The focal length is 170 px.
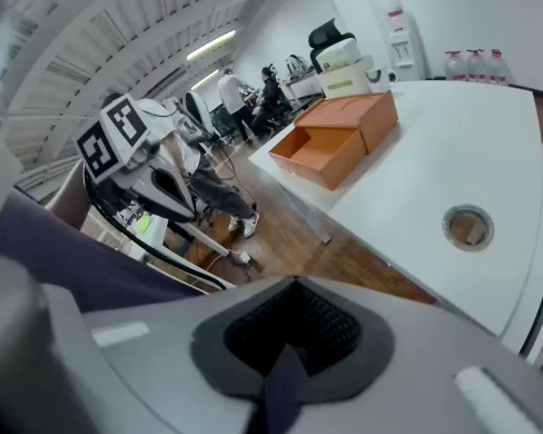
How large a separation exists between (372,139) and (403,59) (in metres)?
2.56

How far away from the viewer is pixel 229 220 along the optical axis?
6.921 feet

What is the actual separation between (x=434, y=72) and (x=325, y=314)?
10.135ft

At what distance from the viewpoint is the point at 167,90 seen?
3.22 meters

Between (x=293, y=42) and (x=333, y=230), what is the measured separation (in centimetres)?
329.0

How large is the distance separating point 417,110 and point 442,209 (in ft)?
1.02

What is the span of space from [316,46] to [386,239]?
1.54 meters

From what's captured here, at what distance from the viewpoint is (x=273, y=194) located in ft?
6.25

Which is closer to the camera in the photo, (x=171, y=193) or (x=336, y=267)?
(x=171, y=193)

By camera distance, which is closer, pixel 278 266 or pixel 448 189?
pixel 448 189

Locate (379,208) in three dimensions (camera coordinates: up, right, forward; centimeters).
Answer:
(0.9, 15.7, 21.3)

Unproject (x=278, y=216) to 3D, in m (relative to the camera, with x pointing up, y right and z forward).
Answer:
(0.004, 0.068, 1.624)

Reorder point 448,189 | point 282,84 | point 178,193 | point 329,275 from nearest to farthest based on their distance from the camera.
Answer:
point 448,189 < point 178,193 < point 329,275 < point 282,84

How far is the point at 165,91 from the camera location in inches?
126.65

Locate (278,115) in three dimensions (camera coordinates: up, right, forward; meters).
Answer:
(1.984, 0.089, 2.945)

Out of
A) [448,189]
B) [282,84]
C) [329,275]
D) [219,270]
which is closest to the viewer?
[448,189]

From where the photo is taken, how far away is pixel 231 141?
4495mm

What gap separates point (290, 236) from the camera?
1.38m

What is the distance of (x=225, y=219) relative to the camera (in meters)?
2.20

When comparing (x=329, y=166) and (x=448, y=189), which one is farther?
(x=329, y=166)

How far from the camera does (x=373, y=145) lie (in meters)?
0.29

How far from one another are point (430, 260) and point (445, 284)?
0.03 m

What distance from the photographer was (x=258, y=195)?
2.06m
